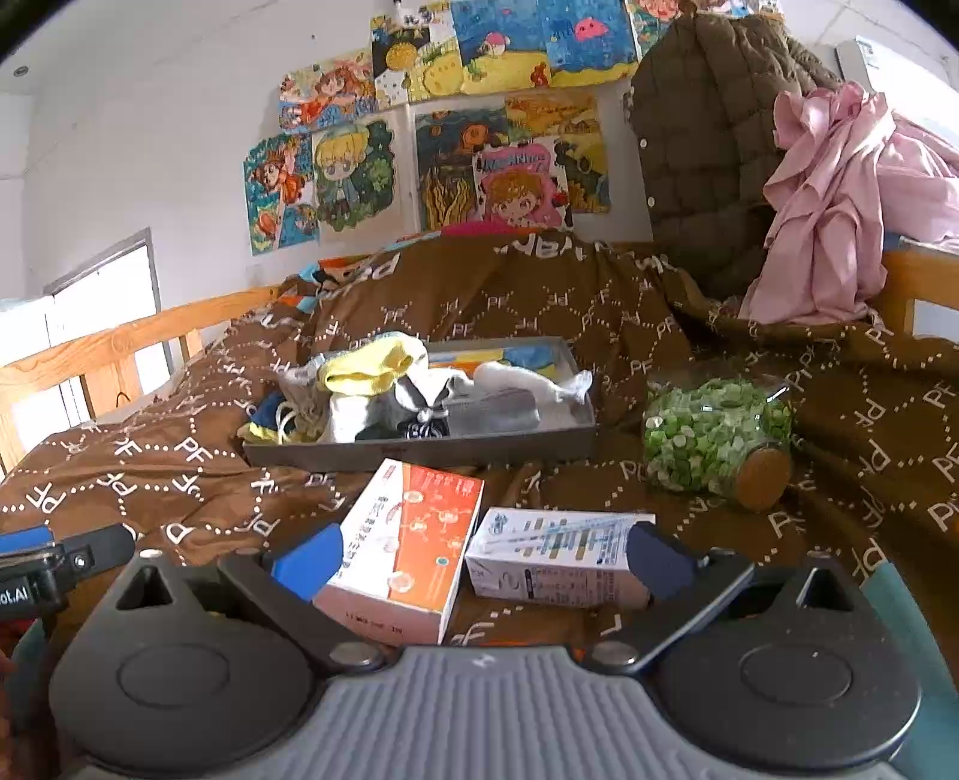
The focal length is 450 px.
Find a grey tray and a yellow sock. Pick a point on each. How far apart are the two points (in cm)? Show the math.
Grey tray: pixel (432, 450), depth ≈ 40.8 cm
Yellow sock: pixel (366, 369), depth ≈ 41.7 cm
Offset across the image ≈ 10.1 cm
Depth offset = 41.7 - 40.8 = 0.9 cm
Straight-line distance = sqrt(offset across the image^2 + depth offset^2) = sqrt(10.1^2 + 0.9^2) = 10.1 cm
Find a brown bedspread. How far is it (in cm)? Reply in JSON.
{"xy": [180, 456], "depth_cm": 36.1}
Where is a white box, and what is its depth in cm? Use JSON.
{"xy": [552, 552], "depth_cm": 25.5}
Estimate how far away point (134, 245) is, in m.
1.232
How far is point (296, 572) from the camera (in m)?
0.091
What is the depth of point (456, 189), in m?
1.132
